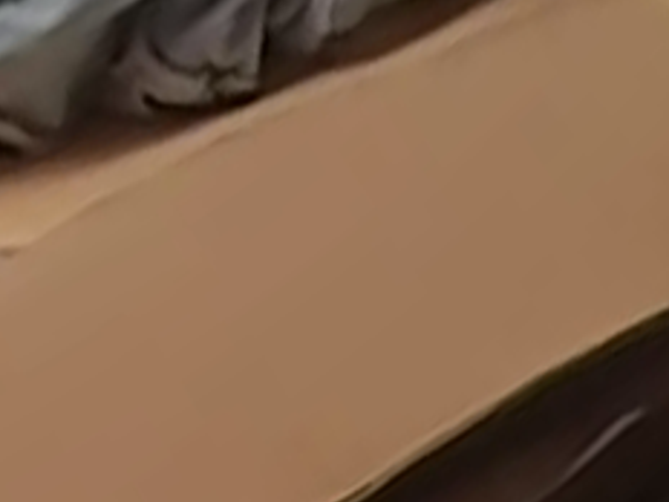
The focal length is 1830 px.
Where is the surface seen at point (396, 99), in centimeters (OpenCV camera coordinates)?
(2.3, -5.5, 67.1)

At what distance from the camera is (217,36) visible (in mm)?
1040

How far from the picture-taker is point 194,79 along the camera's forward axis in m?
1.012

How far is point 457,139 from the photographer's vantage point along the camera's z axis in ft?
2.257

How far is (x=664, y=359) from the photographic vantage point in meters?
0.570

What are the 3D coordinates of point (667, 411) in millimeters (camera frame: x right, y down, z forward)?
(106, 51, 582)

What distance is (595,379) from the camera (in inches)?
21.80

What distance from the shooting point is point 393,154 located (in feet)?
2.202

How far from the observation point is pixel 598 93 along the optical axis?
72.6 centimetres

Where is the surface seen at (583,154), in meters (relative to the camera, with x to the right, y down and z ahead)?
(0.099, -0.038, 0.726)

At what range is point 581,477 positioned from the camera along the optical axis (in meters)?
0.561

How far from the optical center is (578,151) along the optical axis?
72.3 centimetres
